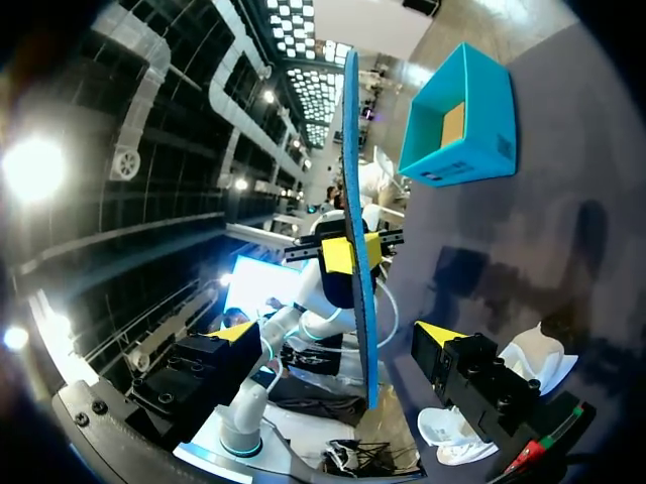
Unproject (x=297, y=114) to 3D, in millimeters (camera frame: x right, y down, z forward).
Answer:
(-1583, -5275, 7094)

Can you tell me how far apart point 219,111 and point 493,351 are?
6495 mm

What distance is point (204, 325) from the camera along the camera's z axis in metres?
5.576

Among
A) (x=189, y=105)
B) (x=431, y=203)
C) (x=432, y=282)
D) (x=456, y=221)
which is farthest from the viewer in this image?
(x=189, y=105)

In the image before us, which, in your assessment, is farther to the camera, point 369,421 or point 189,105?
point 189,105

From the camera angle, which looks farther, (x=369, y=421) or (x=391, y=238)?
(x=369, y=421)

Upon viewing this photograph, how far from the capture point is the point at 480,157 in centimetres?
30.1

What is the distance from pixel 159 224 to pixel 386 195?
500.3 centimetres

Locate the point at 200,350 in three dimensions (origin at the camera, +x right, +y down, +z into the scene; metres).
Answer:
(-0.053, 0.040, 0.063)

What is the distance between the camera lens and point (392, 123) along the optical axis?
169.43 inches

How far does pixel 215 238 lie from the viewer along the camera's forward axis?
5.777 m

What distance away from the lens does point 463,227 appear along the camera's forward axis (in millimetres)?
451

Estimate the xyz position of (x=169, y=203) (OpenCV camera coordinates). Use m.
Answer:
(-4.088, -1.092, 3.890)

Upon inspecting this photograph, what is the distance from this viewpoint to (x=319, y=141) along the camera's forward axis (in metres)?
7.302

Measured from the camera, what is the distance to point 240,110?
4.919m

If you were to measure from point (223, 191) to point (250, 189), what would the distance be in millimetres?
1269

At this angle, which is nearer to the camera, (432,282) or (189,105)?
(432,282)

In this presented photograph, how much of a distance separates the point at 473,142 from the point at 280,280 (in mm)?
1828

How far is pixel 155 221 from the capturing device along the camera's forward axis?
360.8 cm

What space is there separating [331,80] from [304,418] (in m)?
8.839

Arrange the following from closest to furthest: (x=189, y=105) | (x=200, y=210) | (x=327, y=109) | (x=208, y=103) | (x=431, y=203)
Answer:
1. (x=431, y=203)
2. (x=189, y=105)
3. (x=208, y=103)
4. (x=200, y=210)
5. (x=327, y=109)

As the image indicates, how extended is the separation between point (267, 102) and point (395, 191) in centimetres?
647.4

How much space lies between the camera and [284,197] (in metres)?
7.364
